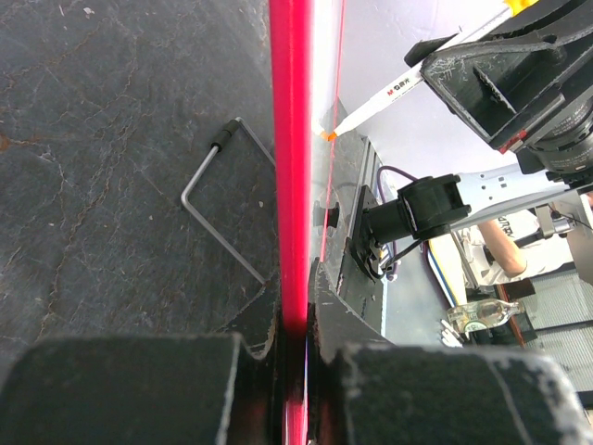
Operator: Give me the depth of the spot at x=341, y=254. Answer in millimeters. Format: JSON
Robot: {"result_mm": 490}
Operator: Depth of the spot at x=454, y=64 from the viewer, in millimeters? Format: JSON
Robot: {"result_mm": 210}
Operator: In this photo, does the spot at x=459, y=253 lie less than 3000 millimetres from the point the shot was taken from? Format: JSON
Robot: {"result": true}
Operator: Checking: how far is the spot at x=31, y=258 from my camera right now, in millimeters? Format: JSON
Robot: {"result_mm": 175}
